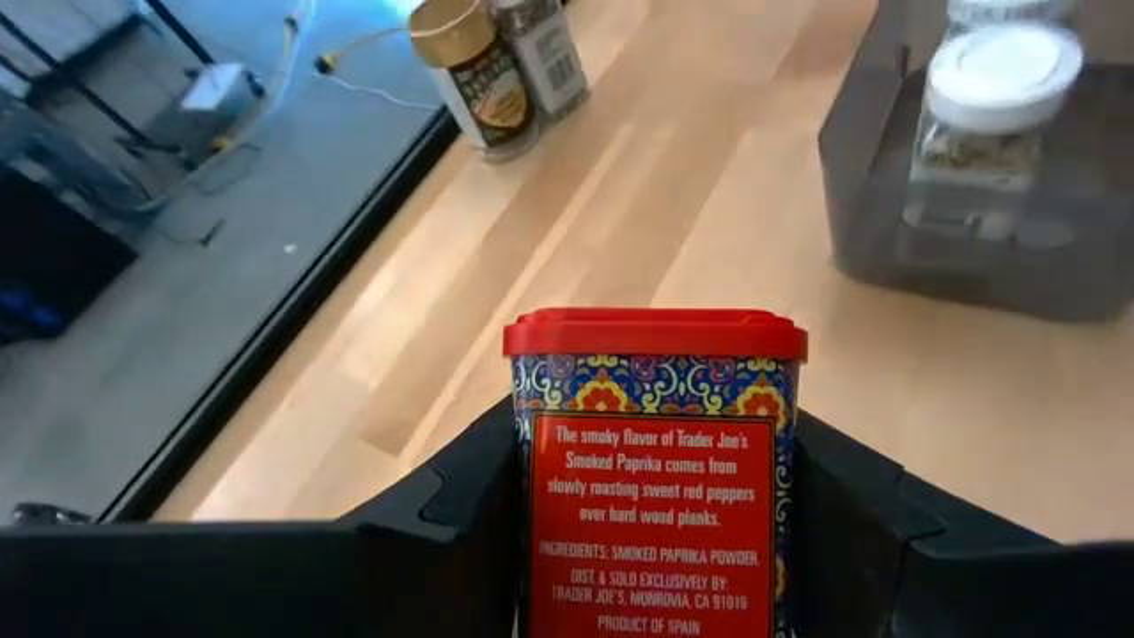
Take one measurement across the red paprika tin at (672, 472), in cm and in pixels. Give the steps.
Actual size ≈ 3.6 cm
Opposite edges: (525, 472), (791, 472)
Size in pixels = 791 - 525 = 266 px
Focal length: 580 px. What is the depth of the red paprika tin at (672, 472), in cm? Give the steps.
Distance from the camera = focal length × actual size / size in pixels = 580 × 3.6 / 266 = 7.8 cm
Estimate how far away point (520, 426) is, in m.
0.09
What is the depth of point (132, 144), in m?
2.73
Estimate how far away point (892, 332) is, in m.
0.28
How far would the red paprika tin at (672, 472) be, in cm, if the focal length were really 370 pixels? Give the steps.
Distance from the camera = focal length × actual size / size in pixels = 370 × 3.6 / 266 = 5.0 cm
